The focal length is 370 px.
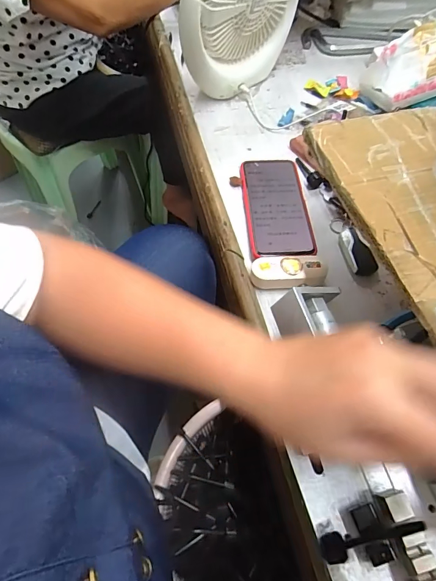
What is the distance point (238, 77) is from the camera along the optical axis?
1.871 feet

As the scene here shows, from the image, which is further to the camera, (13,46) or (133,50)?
(133,50)

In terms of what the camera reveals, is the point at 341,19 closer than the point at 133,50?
Yes

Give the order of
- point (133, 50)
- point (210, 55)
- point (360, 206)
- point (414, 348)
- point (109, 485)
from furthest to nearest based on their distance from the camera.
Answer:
point (133, 50) > point (210, 55) > point (360, 206) > point (109, 485) > point (414, 348)

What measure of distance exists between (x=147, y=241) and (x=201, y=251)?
0.069 meters

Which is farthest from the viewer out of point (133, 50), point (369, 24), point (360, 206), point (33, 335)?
point (133, 50)

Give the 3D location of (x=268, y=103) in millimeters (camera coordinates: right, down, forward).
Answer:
(81, -301, 580)

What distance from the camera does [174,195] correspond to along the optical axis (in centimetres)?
109.8

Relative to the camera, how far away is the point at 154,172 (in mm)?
1131

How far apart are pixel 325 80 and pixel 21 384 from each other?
2.040ft

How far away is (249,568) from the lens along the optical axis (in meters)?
0.468

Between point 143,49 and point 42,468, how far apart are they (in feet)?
3.311

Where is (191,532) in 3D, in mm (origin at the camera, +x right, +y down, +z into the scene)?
(-32, 289, 464)

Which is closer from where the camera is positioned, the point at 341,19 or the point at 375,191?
the point at 375,191

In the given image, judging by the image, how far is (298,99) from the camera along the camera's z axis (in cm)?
57.9

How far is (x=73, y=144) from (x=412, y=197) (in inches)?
32.91

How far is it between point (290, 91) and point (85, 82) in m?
0.475

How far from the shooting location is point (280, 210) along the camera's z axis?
18.11 inches

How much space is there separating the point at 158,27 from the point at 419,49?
0.444m

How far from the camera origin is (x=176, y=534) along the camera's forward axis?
1.508 ft

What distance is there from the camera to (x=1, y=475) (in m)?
0.188

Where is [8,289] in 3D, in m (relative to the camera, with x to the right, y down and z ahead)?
(-0.145, -0.001, 0.260)

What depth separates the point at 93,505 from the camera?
0.715ft
